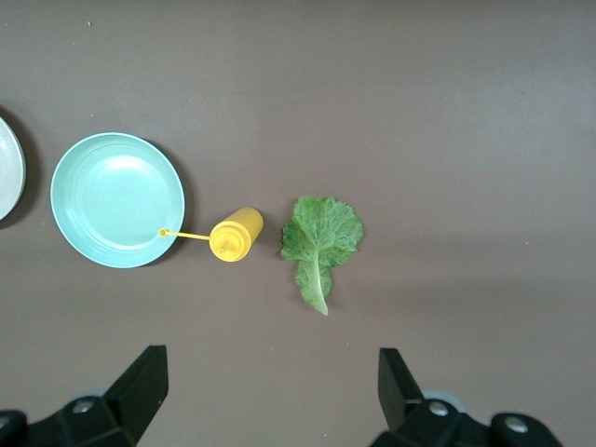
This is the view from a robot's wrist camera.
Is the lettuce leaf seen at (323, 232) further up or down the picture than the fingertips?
Up.
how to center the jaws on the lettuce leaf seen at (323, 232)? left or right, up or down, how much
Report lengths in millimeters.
48 mm to the right, 7 mm up.
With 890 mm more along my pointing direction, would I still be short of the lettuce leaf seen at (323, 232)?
No.
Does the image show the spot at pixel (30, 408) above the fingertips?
No.
